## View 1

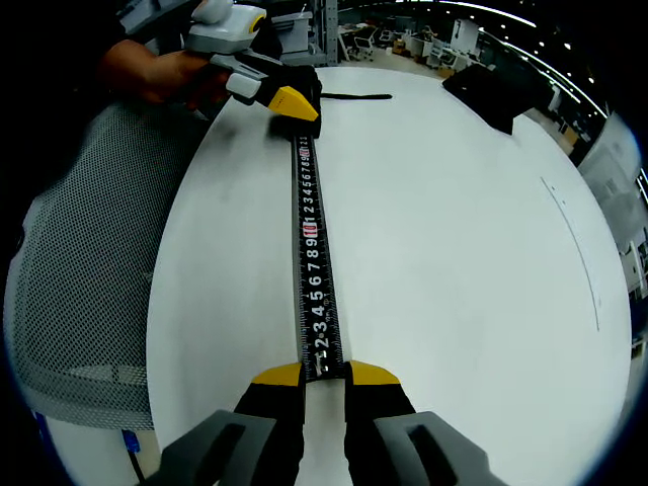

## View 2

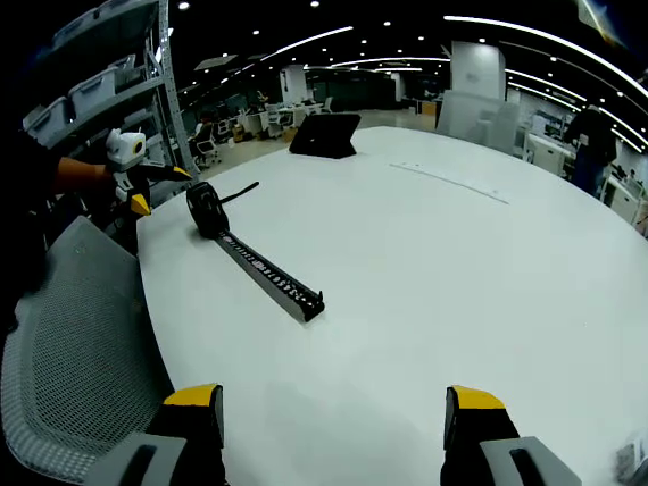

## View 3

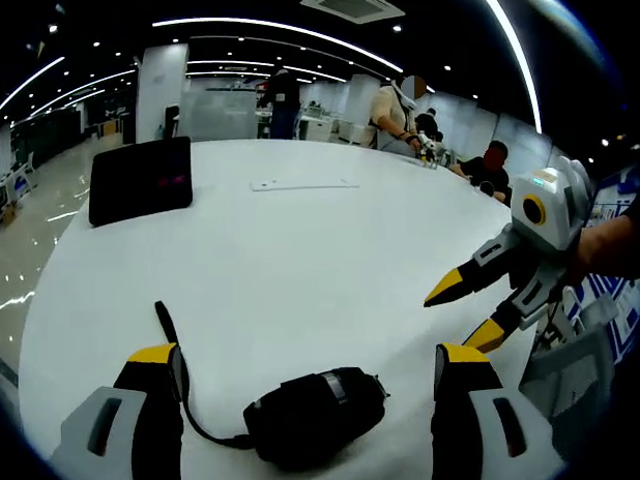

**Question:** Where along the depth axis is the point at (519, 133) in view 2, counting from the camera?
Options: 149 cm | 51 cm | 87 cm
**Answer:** 87 cm

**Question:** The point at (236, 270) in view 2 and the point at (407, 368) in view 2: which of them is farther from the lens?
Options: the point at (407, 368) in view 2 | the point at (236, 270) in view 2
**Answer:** the point at (236, 270) in view 2

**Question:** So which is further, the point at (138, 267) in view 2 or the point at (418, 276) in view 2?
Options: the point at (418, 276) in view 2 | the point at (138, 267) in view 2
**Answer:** the point at (138, 267) in view 2

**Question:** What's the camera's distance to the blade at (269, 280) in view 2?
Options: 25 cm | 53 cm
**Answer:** 25 cm

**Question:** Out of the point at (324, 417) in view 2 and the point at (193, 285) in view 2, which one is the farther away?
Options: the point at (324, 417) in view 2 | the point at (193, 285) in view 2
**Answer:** the point at (193, 285) in view 2

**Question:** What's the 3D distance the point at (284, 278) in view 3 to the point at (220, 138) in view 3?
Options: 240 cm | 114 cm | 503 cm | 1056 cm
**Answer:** 114 cm

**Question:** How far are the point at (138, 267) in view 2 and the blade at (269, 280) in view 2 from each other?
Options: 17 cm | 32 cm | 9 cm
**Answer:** 32 cm

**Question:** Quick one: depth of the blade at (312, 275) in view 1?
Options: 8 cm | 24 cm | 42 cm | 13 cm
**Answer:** 13 cm

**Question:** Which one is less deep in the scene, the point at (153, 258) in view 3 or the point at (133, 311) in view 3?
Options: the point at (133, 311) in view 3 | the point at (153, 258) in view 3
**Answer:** the point at (133, 311) in view 3

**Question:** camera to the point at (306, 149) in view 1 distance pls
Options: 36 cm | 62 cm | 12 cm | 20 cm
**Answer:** 20 cm

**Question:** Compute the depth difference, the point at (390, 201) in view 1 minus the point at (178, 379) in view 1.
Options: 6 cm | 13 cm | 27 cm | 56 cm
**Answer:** 6 cm

